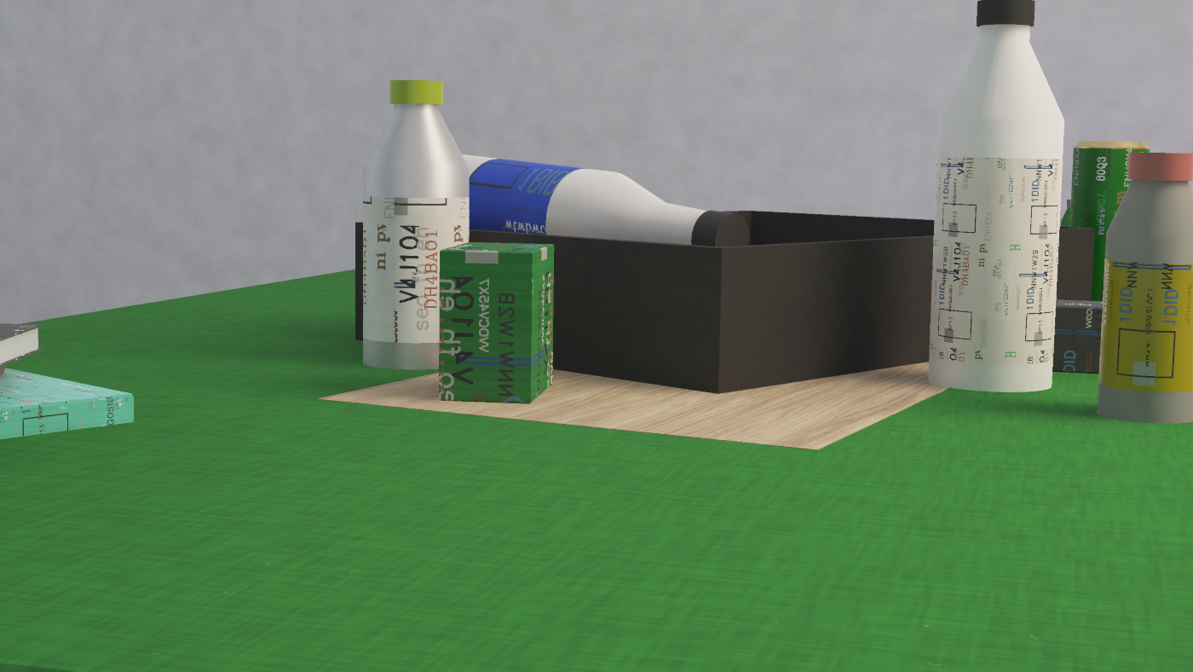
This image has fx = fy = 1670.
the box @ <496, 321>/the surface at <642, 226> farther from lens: The surface at <642, 226>
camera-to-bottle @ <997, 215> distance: 87.2 cm
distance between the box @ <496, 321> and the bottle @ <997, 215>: 27.1 cm
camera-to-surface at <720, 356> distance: 85.8 cm
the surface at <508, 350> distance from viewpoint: 81.4 cm
